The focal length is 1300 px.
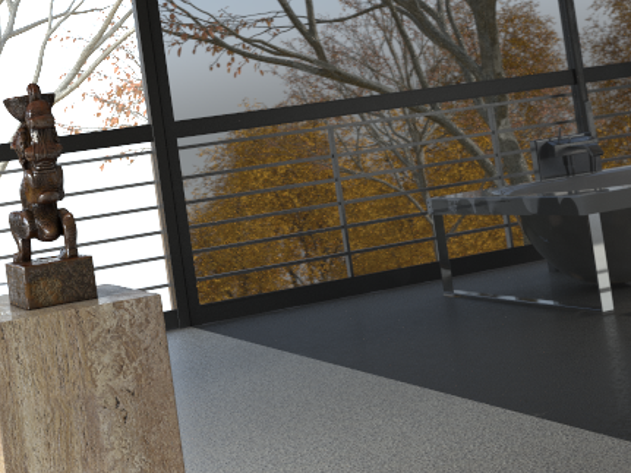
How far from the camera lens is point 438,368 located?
4480 millimetres

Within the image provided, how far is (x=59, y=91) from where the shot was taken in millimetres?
20039

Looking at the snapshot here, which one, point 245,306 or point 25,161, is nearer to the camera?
point 25,161

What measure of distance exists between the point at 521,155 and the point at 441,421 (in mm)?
865

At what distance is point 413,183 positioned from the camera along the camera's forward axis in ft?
14.5

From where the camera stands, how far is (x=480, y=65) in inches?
154

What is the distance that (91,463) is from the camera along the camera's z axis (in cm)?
209

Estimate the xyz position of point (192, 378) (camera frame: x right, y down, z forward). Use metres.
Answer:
(-0.50, 0.57, 5.34)

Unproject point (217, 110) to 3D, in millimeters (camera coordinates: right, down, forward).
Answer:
(-456, -585, 6013)

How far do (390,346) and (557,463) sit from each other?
54.1 inches

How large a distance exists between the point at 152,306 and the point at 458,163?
2.16 meters

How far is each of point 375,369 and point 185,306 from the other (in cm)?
213

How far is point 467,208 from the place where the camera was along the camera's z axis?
4.13 m

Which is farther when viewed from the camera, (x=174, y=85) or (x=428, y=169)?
(x=174, y=85)

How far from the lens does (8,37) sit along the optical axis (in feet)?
66.8

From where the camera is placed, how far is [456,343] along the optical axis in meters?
4.34

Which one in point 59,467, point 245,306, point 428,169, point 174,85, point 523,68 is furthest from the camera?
point 174,85

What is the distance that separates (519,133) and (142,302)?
1.93 metres

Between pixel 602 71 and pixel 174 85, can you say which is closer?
pixel 602 71

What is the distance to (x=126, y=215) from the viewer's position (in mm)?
8596

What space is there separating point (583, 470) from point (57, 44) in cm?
599

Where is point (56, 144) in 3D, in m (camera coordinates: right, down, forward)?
(-0.44, -0.15, 2.17)

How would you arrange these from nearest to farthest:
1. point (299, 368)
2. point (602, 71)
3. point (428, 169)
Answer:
point (602, 71), point (428, 169), point (299, 368)
